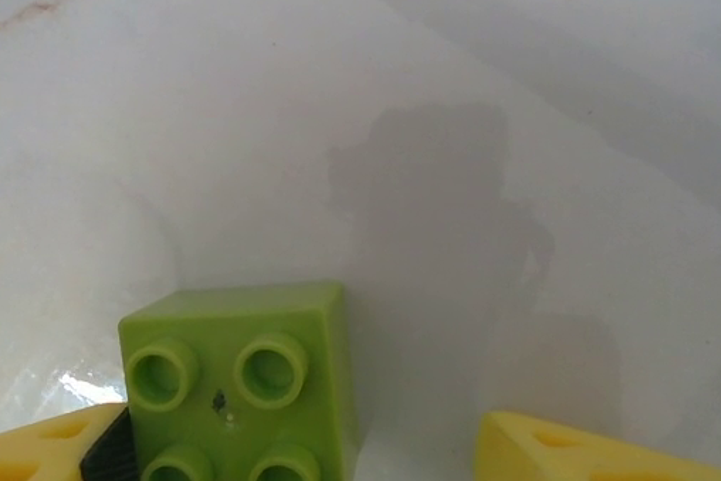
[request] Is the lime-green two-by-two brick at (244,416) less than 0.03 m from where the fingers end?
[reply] yep
